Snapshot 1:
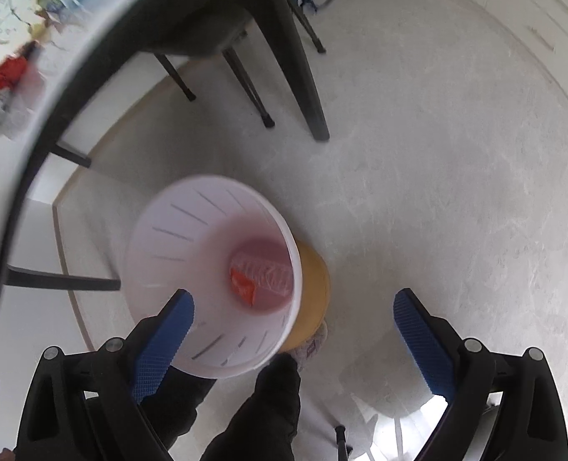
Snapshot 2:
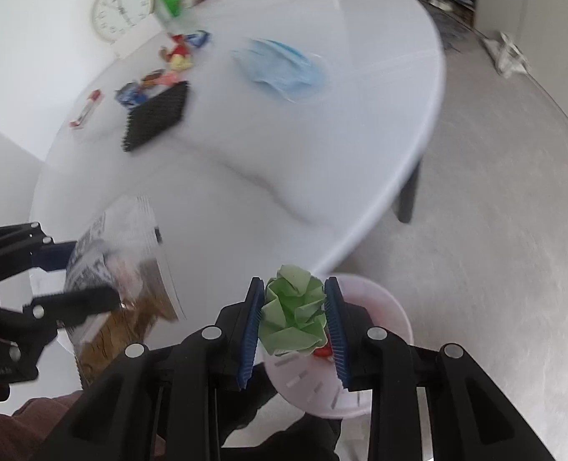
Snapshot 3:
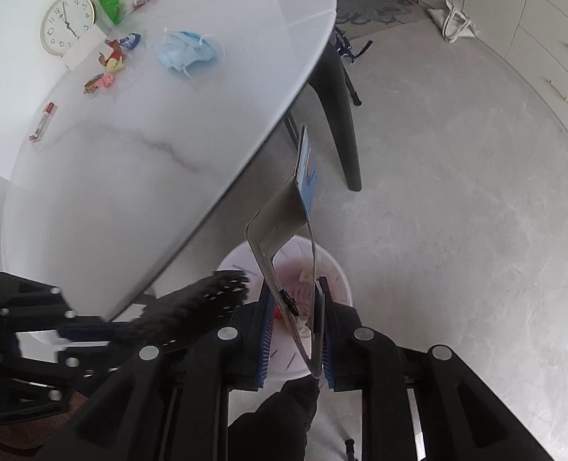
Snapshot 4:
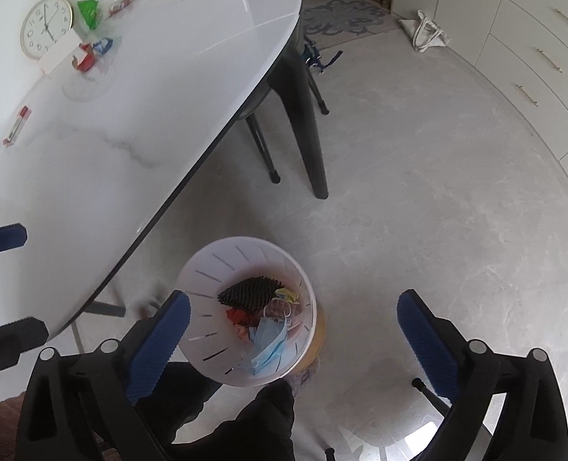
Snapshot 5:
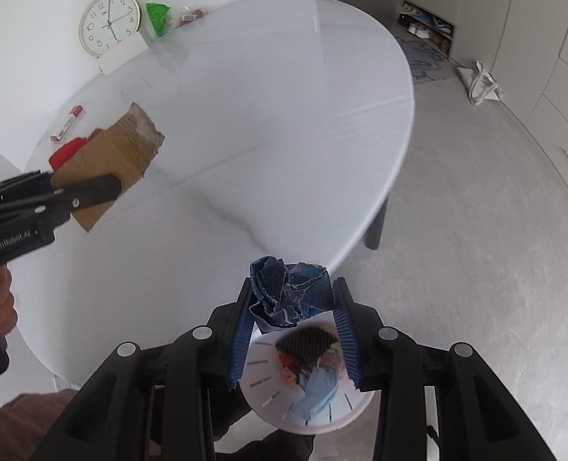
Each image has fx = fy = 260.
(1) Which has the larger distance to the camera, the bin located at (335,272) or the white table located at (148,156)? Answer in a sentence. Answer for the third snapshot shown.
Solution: The bin lies farther out.
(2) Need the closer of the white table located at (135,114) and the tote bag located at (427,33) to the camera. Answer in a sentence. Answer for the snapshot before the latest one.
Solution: That's the white table.
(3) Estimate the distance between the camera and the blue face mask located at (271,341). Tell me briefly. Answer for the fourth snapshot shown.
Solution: Somewhere near 19 inches.
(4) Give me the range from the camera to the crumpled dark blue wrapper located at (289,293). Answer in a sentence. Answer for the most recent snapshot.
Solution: It's roughly 4 inches from the lens.
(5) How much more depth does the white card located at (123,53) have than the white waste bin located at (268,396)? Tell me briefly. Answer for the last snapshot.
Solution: Something like 6 inches.
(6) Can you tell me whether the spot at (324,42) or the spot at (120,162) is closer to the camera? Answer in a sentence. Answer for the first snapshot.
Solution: The spot at (324,42) is nearer.
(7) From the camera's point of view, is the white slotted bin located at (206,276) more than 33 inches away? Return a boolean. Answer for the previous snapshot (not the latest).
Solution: false
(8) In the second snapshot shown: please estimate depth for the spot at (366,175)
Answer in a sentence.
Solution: It's about 8 inches away.
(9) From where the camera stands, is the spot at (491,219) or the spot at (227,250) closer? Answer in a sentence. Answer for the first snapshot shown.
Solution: The spot at (227,250) is in front.
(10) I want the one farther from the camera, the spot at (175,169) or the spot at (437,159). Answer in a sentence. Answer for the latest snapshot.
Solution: My answer is the spot at (437,159).
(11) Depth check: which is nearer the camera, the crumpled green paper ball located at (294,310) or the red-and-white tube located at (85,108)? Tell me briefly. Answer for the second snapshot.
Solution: Should be the crumpled green paper ball.
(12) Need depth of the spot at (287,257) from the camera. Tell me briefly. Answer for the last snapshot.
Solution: Close to 10 inches.
